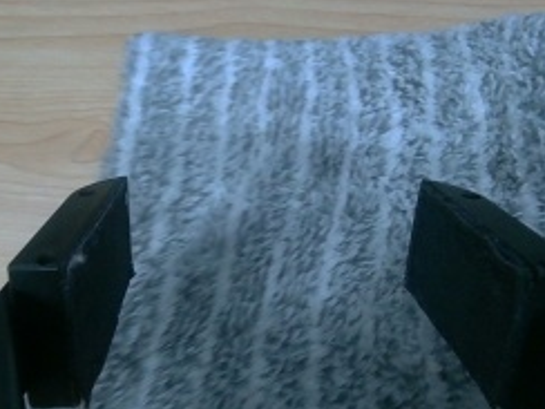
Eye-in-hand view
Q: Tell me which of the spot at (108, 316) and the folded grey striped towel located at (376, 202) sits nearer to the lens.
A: spot at (108, 316)
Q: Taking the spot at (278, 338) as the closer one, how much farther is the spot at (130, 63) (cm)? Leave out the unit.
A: 2.6
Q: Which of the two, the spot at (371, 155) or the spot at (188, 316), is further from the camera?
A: spot at (371, 155)
